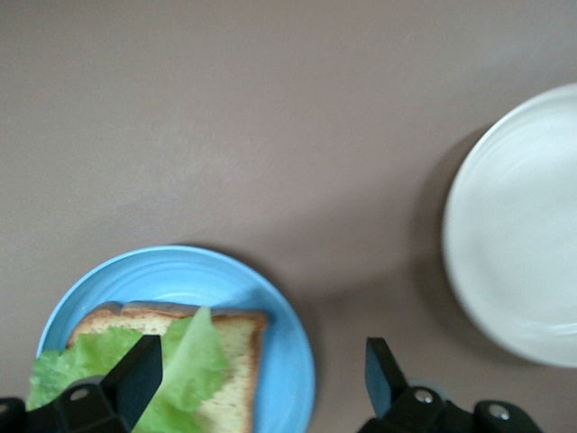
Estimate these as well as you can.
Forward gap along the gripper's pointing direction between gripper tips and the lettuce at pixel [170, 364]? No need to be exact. About 5cm.
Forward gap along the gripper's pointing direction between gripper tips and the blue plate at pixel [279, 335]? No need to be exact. About 9cm.
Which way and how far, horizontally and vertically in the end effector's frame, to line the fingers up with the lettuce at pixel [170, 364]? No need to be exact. Left 7cm; down 4cm.
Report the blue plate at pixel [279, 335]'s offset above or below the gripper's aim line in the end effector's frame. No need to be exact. Down 4cm.
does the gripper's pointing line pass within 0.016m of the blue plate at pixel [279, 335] No.
